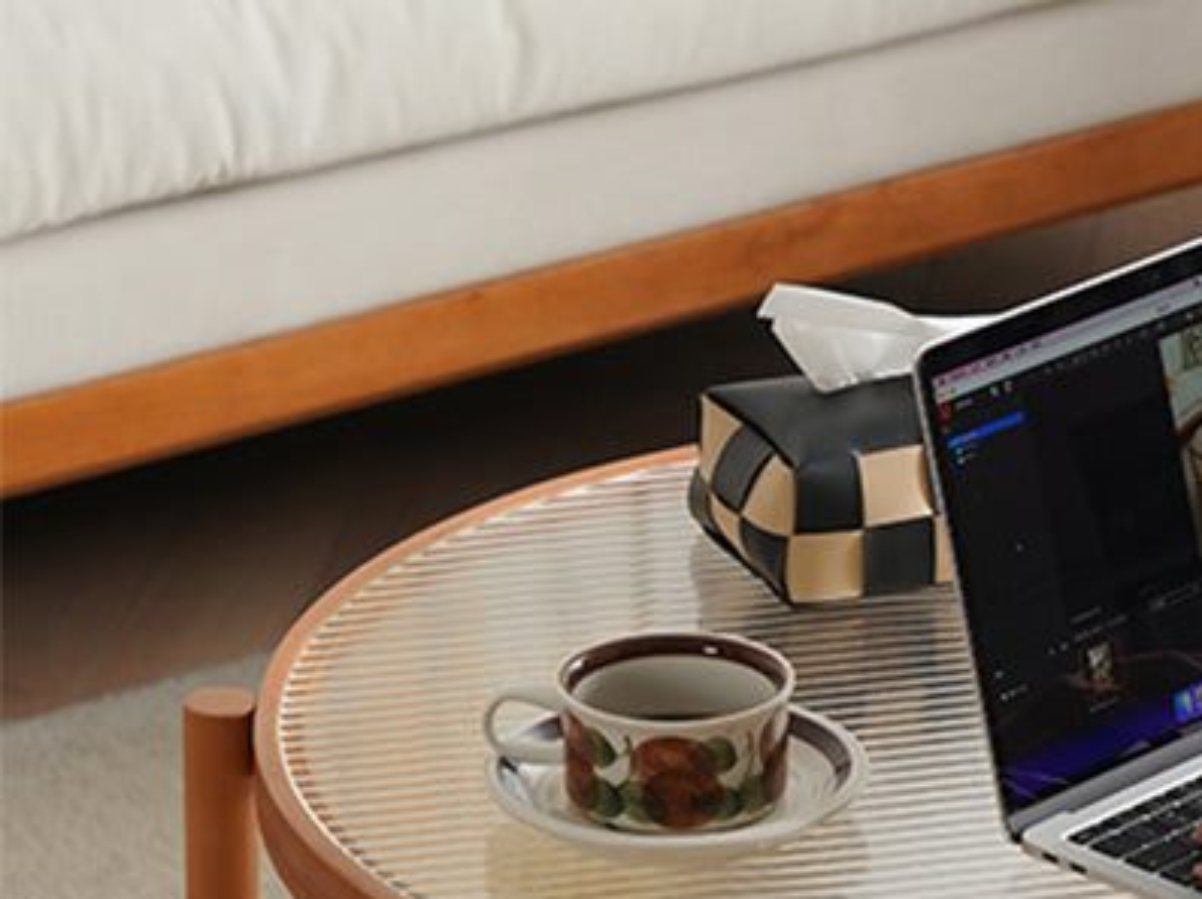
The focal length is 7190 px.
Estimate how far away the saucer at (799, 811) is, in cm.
301.6
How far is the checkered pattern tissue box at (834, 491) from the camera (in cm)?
317.9
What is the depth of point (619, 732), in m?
2.998
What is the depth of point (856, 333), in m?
3.211
